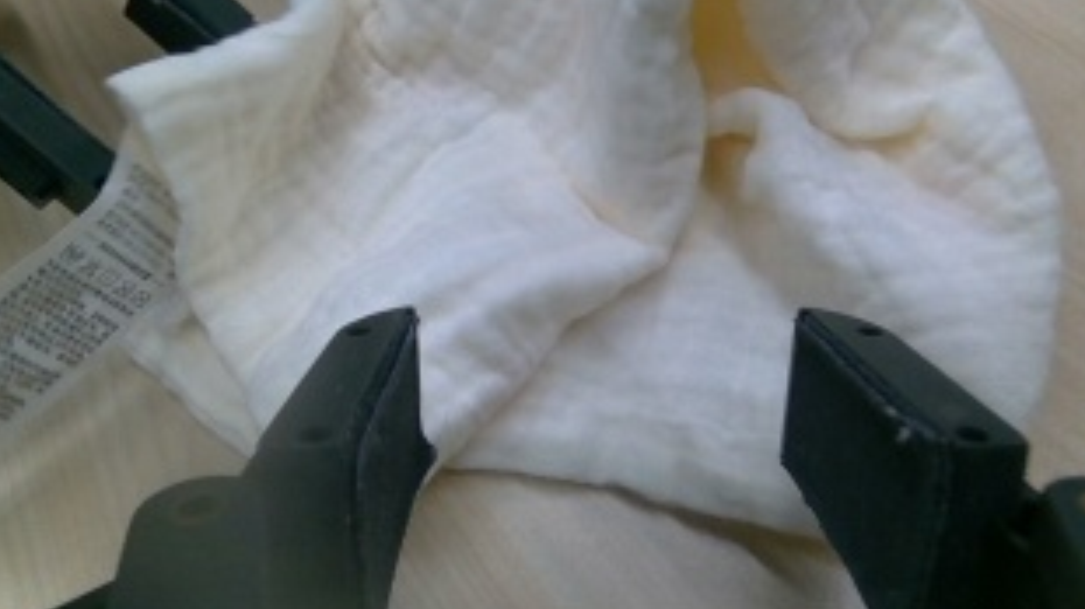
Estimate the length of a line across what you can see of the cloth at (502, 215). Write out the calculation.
Real size ≈ 15.1 cm
Edges: (180, 215), (1055, 215)
Size in the image = 1055 − 180 = 875 px
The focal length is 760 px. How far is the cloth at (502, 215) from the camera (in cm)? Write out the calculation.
Distance from the camera = focal length × real size / size in the image = 760 × 15.1 / 875 = 13.1 cm
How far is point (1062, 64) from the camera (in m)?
0.156
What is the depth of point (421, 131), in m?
0.163
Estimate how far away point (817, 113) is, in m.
0.139
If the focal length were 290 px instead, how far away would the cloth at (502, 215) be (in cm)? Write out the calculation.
Distance from the camera = focal length × real size / size in the image = 290 × 15.1 / 875 = 5.0 cm
